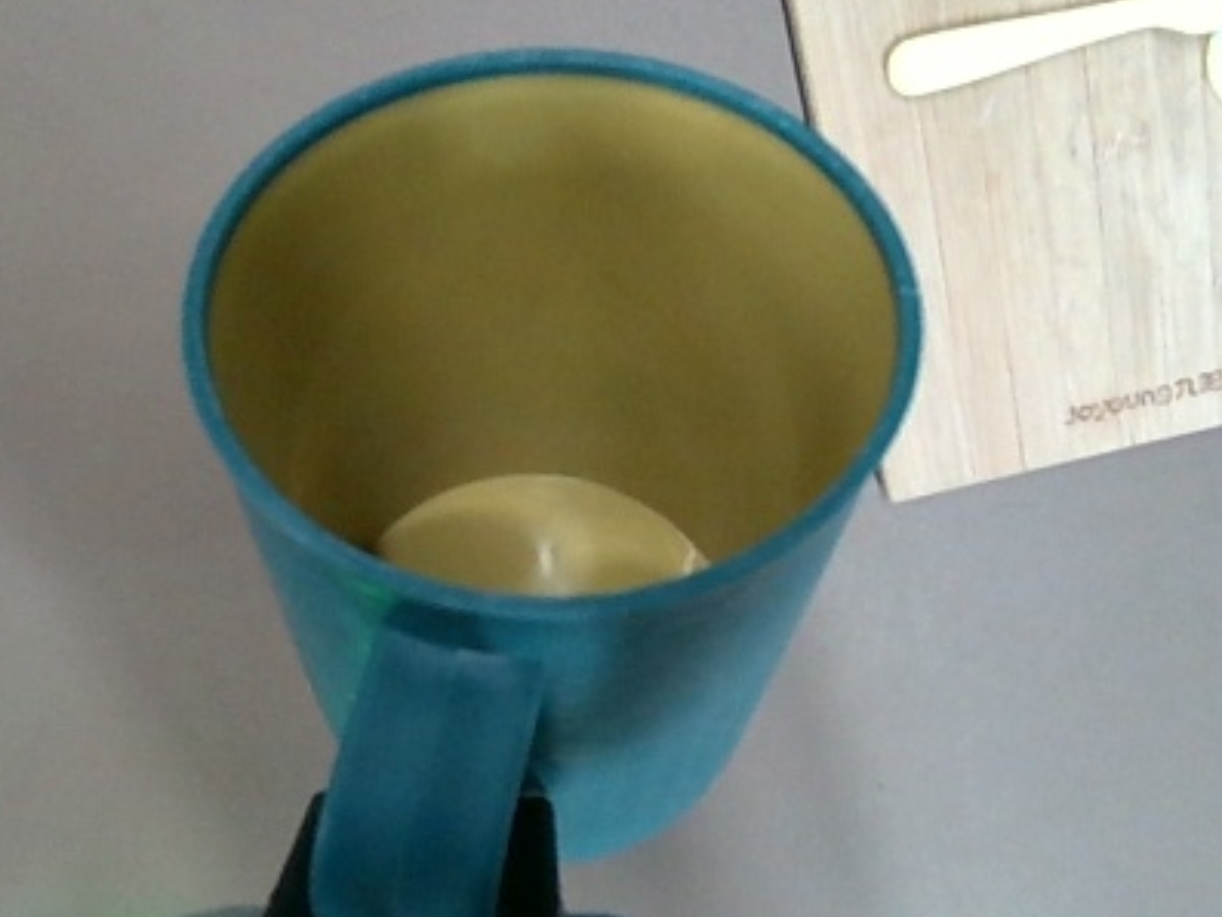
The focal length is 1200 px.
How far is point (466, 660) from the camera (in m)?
0.124
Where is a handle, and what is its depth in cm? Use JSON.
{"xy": [943, 60], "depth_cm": 47.5}
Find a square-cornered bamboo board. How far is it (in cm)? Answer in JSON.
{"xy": [1149, 263], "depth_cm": 51.4}
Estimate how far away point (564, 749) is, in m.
0.141
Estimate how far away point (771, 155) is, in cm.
15.4
